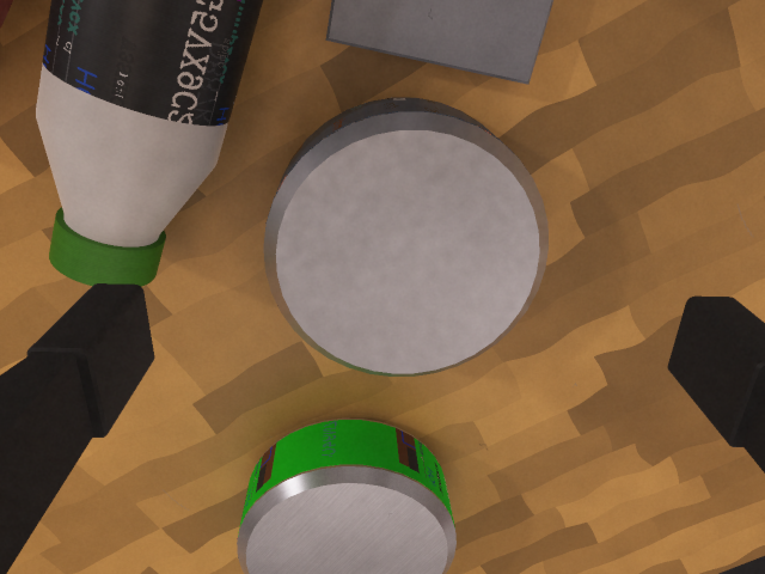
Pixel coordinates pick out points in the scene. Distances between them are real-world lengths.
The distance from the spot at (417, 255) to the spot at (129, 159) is 80 mm.
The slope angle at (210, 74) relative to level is 52 deg.
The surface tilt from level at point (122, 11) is 5 deg.
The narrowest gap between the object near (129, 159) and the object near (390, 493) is 85 mm.
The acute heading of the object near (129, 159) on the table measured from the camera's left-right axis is 68 deg.
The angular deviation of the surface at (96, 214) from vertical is 69 deg.
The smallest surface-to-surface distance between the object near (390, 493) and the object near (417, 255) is 39 mm.
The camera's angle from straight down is 26 deg.
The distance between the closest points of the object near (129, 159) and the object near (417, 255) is 18 mm.
